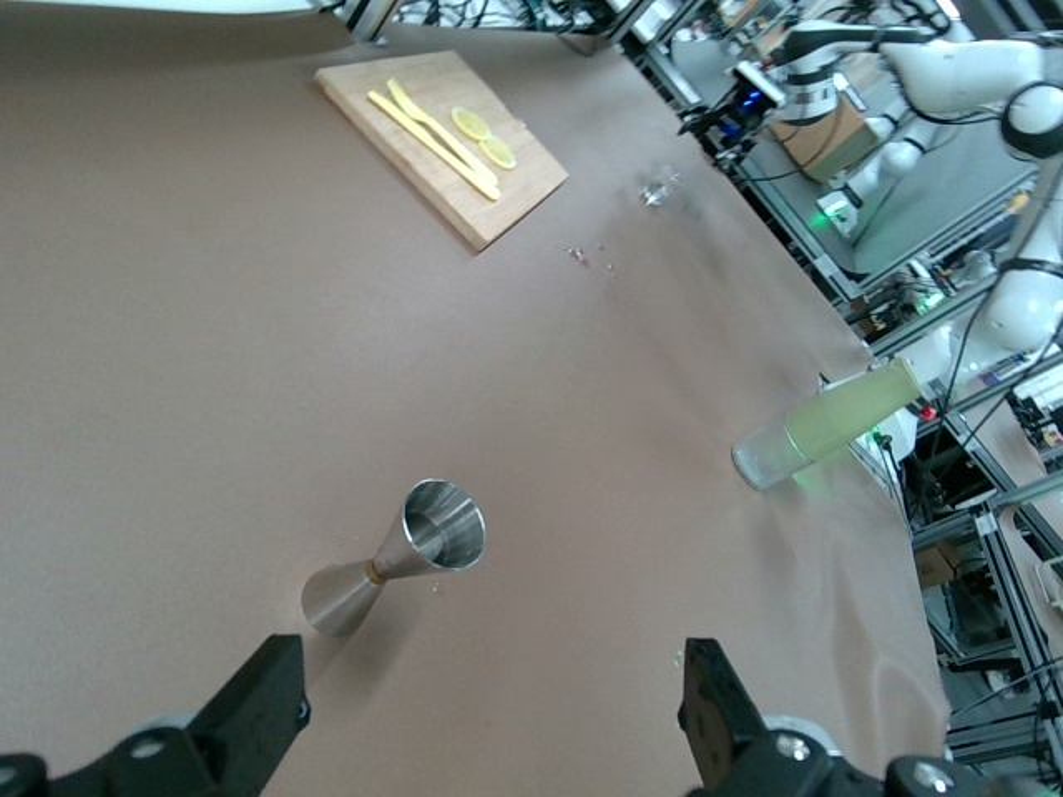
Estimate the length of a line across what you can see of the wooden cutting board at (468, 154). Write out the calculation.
Actual size ~ 23.7 cm
Opposite edges: (378, 60), (524, 213)
Size in the image = sqrt((524 - 378)**2 + (213 - 60)**2) = 211 px
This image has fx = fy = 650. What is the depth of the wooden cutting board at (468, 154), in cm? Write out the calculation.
Depth = focal length * actual size / size in the image = 650 * 23.7 / 211 = 73.0 cm
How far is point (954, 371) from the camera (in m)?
1.14
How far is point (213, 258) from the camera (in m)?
0.45
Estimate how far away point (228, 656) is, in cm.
32.3
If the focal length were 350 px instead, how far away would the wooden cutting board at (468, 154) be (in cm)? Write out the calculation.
Depth = focal length * actual size / size in the image = 350 * 23.7 / 211 = 39.3 cm
